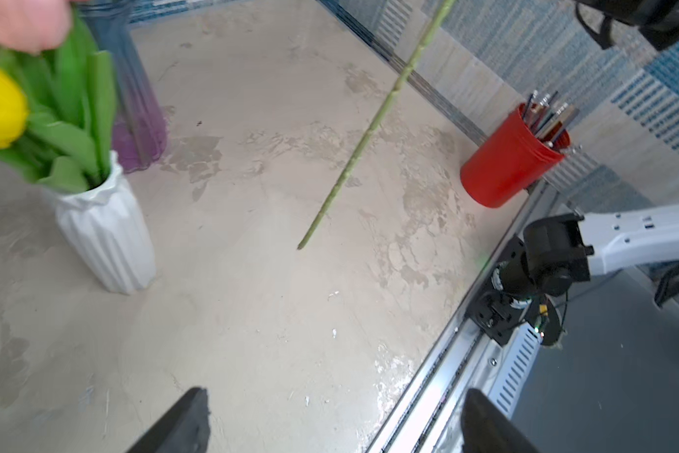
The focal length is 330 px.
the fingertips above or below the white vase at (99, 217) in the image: below
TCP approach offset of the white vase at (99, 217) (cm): 17.0
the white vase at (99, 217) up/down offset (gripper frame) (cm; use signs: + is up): -2.9
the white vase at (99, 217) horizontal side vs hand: left
